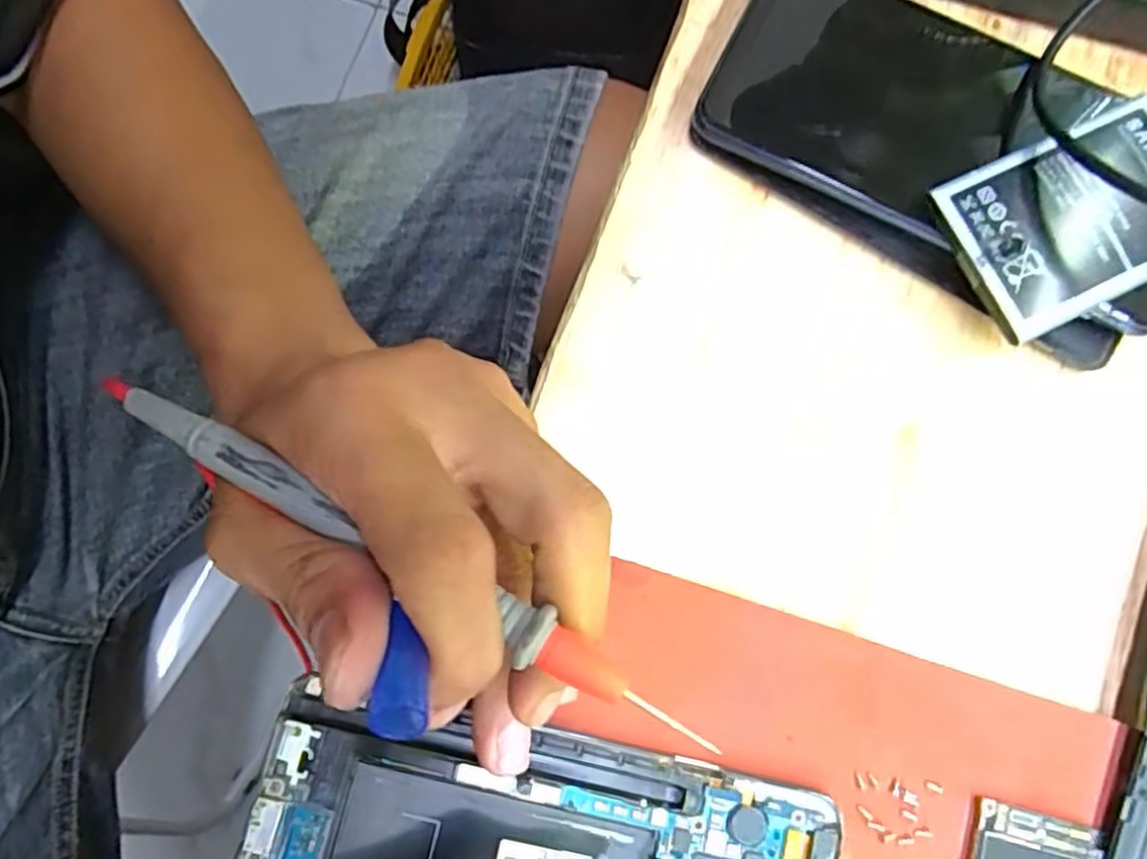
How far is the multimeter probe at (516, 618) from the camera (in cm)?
15.6
